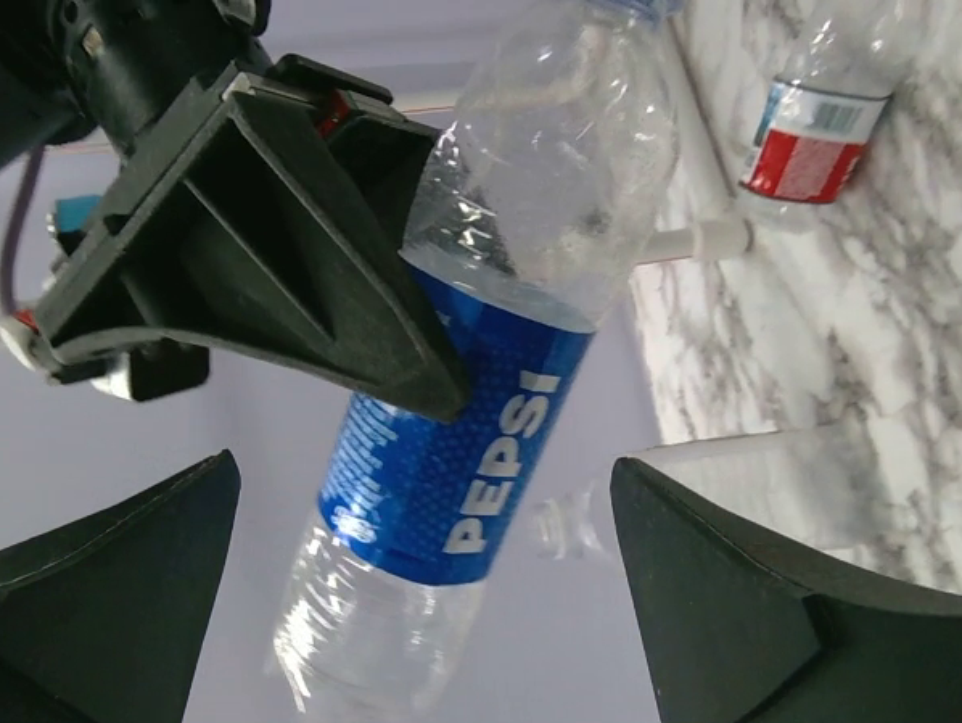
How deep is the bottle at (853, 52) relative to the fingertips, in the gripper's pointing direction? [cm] Roughly 29.5 centimeters.
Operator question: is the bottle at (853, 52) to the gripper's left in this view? No.
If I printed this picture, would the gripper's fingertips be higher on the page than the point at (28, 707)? Yes.
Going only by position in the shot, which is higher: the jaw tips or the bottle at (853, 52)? The bottle at (853, 52).
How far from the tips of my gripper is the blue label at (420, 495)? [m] Roughly 0.009 meters.
